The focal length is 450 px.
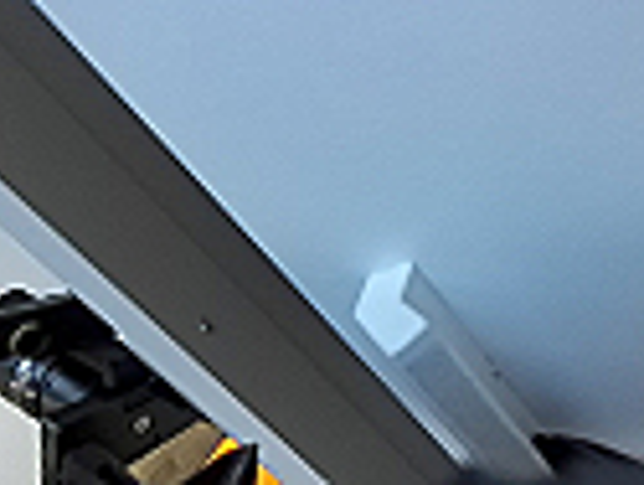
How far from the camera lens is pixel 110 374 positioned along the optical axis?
0.826 ft

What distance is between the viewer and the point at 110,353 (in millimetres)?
263

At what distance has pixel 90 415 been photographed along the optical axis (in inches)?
9.34

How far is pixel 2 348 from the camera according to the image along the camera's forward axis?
0.238 meters

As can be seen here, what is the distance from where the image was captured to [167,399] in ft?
0.889

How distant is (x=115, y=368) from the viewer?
0.254 metres

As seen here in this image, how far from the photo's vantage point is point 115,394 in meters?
0.251
